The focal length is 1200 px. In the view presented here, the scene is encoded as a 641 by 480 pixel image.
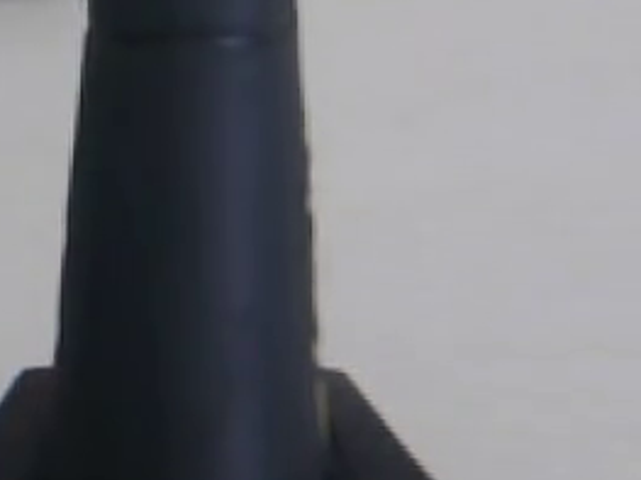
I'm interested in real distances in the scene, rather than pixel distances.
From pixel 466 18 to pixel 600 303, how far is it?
8.9 centimetres

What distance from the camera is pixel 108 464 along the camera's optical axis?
0.081 m

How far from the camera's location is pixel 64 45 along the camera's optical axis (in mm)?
357

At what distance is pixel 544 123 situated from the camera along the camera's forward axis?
324mm

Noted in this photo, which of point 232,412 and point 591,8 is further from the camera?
point 591,8

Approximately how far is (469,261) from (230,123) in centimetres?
22.7

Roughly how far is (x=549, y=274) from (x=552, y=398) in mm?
31

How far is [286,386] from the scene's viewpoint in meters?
0.086

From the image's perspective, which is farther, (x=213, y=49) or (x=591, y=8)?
(x=591, y=8)

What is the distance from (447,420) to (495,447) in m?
0.012

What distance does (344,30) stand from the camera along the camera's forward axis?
0.344 meters

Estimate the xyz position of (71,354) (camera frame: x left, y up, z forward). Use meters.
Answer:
(0.018, -0.008, 0.086)

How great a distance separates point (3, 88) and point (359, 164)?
112 mm

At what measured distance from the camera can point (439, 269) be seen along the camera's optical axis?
1.025 feet

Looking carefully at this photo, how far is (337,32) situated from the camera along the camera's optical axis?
1.128 feet

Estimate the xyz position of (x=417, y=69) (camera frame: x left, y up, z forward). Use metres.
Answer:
(-0.027, 0.047, 0.336)

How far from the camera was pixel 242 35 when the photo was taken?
93 millimetres

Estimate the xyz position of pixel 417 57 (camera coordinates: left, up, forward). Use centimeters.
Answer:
(-2.7, 5.1, 33.7)

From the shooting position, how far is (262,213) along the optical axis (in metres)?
0.089

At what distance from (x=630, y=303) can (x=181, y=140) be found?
23.0 centimetres
